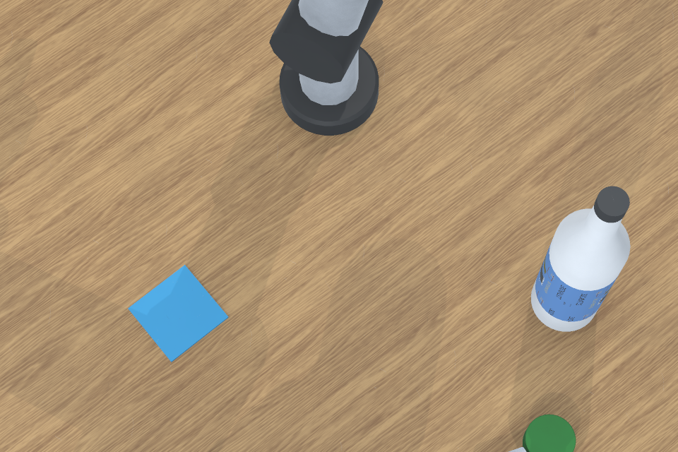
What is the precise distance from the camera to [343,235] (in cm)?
150.4

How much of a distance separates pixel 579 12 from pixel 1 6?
0.720 meters

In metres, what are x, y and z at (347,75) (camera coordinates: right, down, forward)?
(0.010, -0.171, 1.470)

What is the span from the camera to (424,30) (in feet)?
5.242

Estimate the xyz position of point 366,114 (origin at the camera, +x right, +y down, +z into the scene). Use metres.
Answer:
(0.033, -0.133, 1.537)

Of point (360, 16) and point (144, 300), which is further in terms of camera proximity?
point (144, 300)

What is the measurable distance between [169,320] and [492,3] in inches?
22.09

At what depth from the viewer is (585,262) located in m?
1.271

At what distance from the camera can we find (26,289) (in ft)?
4.874

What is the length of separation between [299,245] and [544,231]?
285mm

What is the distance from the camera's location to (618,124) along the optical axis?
5.083ft

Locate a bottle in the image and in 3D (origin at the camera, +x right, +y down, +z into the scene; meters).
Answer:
[583,263], at (0.240, 0.036, 1.273)

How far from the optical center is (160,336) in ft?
4.793

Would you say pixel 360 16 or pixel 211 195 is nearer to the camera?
pixel 360 16

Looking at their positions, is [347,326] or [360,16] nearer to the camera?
[360,16]

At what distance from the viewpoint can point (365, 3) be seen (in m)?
1.319

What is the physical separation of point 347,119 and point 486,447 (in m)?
0.411

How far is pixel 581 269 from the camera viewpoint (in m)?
1.279
